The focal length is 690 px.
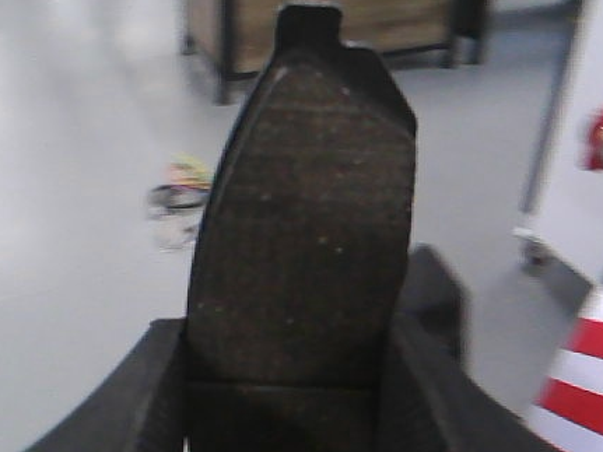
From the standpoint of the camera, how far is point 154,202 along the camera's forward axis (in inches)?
83.31

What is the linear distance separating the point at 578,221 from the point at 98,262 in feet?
4.030

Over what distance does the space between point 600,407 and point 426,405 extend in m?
1.076

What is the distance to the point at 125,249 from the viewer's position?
75.59 inches

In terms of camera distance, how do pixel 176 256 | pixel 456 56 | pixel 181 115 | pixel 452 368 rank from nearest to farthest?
pixel 452 368
pixel 176 256
pixel 181 115
pixel 456 56

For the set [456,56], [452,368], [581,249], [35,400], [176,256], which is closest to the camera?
[452,368]

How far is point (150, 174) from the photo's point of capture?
7.449 ft

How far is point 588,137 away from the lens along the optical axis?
934mm

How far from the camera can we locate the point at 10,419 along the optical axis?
1.432m

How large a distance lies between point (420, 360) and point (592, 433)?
1089mm

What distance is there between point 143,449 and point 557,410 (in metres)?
1.161

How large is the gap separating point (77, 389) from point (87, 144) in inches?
46.23

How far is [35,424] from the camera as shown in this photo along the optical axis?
4.649 feet

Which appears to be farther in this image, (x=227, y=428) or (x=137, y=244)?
(x=137, y=244)

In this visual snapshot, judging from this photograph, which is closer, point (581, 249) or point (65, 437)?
point (65, 437)

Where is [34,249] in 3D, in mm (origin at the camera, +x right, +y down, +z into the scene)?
(-745, 66, 1918)

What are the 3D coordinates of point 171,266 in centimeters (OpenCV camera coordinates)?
(-35.0, 10.9, 185.5)

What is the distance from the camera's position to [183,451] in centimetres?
12.2

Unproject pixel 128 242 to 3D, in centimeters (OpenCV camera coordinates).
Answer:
(-49.0, 4.8, 194.5)

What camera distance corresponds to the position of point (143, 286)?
1.789 meters

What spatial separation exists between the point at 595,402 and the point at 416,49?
2152 millimetres

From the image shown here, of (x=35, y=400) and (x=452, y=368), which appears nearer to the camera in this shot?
(x=452, y=368)

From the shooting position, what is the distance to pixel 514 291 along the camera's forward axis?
1799mm
